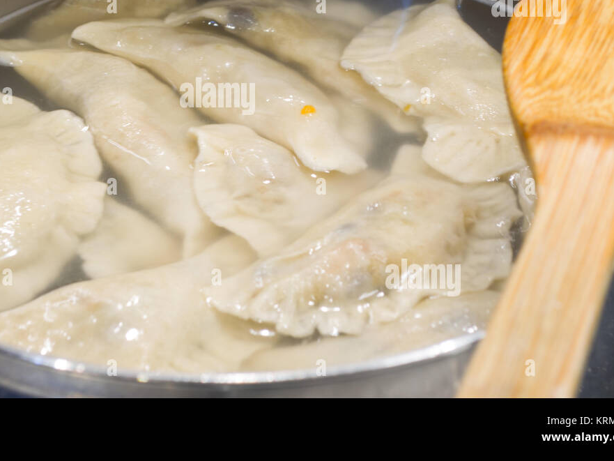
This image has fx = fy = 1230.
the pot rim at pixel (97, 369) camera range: 23 centimetres
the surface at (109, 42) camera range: 37 centimetres
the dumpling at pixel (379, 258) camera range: 30 centimetres
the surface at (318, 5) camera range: 39 centimetres
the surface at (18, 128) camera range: 34 centimetres
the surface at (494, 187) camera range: 32 centimetres
